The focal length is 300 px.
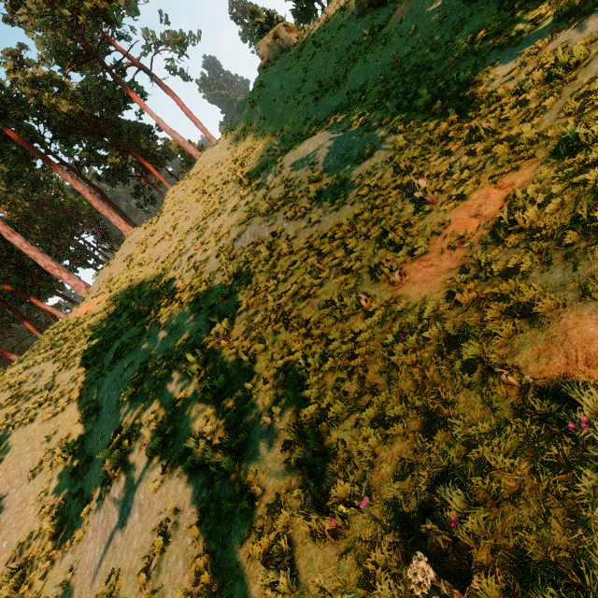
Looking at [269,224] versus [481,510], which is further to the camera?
[269,224]

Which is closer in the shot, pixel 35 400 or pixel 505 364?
pixel 505 364

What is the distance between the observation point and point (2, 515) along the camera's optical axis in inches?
367

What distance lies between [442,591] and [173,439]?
236 inches

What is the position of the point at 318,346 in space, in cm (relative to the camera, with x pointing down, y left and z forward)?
(98, -40, 624)

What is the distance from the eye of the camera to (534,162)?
18.9ft

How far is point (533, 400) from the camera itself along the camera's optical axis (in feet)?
10.5

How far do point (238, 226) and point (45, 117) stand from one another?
118 feet

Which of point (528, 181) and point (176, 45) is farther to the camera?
point (176, 45)

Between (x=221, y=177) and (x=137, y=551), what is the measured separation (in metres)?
21.7

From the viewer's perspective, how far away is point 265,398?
19.6 feet

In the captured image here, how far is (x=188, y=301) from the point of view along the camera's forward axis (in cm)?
1108

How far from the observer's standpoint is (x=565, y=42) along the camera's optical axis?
25.0 ft

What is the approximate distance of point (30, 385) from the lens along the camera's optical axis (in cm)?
1361

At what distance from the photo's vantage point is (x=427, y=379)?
4.30 m

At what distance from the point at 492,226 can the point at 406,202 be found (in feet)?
10.2

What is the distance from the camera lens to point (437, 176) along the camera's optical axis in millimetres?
8117

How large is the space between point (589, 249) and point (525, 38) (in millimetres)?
10060

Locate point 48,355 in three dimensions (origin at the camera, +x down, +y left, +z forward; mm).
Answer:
(2836, 12586, 15000)

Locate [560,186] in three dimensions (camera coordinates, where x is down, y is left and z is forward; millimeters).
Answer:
(-1815, -4210, 4820)

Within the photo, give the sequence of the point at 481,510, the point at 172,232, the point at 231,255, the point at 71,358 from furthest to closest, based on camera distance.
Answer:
the point at 172,232 → the point at 71,358 → the point at 231,255 → the point at 481,510

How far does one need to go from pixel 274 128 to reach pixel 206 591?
24.5m

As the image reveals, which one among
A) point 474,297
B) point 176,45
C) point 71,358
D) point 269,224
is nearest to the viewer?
point 474,297
